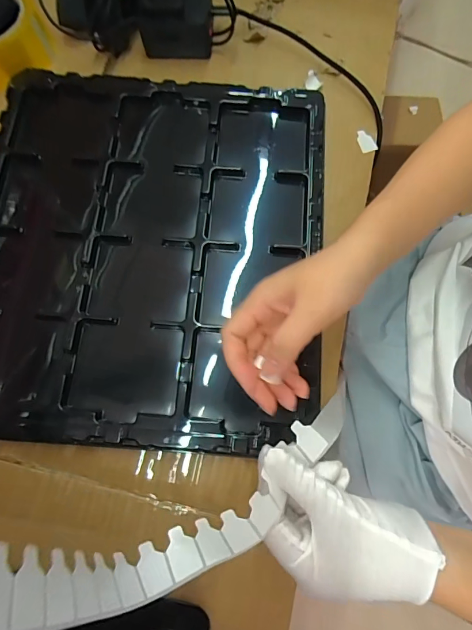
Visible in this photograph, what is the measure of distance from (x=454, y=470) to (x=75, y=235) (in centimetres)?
44.6

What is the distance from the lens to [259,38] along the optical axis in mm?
450

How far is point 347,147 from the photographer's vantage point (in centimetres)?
40.9

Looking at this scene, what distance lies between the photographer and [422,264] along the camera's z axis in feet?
1.344

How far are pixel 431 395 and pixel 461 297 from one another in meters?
0.102

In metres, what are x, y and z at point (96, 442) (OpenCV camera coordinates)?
(-0.117, 0.107, 0.331)

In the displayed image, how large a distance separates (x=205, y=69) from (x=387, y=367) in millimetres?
412

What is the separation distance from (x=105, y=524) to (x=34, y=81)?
0.461 metres

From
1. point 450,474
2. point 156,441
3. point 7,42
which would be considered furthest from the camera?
point 7,42

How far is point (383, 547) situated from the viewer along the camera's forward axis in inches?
9.33

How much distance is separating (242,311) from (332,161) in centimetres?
23.5

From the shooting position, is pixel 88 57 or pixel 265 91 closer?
pixel 265 91

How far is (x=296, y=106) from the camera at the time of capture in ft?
1.320

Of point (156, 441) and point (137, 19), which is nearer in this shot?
point (156, 441)

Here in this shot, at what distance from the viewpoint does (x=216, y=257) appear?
0.371 m

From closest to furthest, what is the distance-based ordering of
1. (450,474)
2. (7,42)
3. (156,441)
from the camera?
(156,441)
(450,474)
(7,42)

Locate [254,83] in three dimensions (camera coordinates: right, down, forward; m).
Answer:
(0.023, -0.289, 0.464)

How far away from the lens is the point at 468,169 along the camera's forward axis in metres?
0.332

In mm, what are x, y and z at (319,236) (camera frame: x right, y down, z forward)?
(80, -76, 360)

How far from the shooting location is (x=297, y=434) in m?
0.273

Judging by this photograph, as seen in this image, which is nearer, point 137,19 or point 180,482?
point 180,482

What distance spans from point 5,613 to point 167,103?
443 mm

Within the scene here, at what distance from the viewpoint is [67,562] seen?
0.620ft
